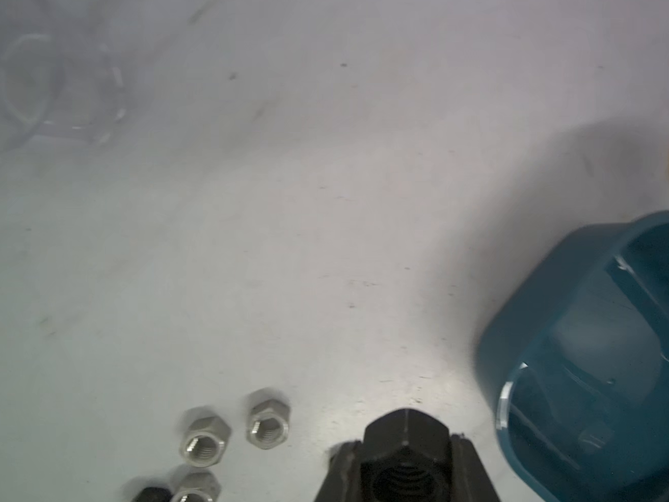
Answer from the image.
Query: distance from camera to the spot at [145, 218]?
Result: The depth is 0.211 m.
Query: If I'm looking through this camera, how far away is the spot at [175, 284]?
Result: Depth: 0.217 m.
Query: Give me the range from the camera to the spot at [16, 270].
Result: Around 0.216 m.
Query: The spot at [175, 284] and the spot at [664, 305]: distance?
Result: ~0.325 m
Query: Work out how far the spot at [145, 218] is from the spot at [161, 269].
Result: Close to 0.028 m.
